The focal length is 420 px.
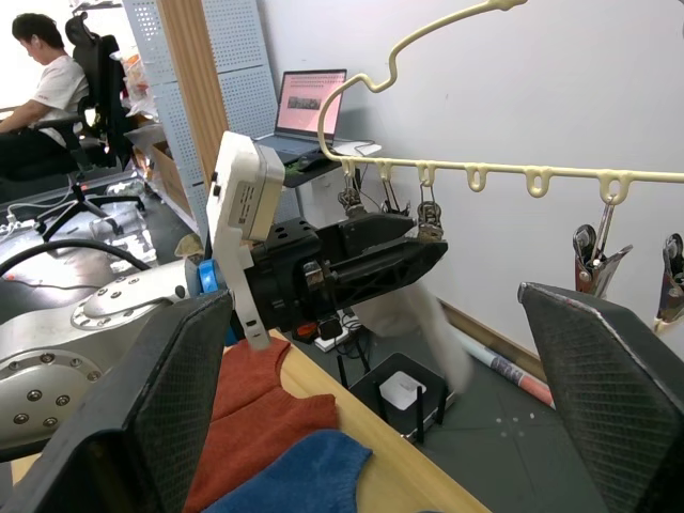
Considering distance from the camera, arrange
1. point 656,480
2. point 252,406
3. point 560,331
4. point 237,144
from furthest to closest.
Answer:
point 252,406
point 237,144
point 560,331
point 656,480

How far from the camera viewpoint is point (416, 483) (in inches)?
13.74

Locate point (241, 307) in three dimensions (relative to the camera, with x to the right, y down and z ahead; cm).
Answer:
(-5.3, 2.8, 21.4)

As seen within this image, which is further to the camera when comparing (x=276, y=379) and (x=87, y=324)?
(x=276, y=379)

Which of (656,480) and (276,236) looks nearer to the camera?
(656,480)

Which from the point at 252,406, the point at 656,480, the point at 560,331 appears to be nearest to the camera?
the point at 656,480

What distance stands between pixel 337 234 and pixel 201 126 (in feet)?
1.12

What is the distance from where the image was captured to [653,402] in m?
0.06

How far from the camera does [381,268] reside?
22.5 cm

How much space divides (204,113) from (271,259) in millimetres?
370

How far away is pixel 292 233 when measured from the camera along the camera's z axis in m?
0.24

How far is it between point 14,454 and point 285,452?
0.736 feet

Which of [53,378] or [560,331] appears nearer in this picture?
[560,331]

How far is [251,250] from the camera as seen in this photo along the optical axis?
0.722 feet

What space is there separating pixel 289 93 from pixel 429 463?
146.2 centimetres

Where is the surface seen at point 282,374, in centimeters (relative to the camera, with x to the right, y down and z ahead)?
(-6.8, 13.5, 46.5)

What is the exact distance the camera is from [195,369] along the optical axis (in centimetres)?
7.8

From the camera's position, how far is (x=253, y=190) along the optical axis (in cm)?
19.3

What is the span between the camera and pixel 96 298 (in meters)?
0.23

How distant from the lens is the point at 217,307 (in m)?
0.10

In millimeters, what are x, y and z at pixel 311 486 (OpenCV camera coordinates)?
(-27, 198, 352)

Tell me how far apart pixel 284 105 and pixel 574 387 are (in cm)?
162.4

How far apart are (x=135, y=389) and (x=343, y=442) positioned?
35.4 centimetres
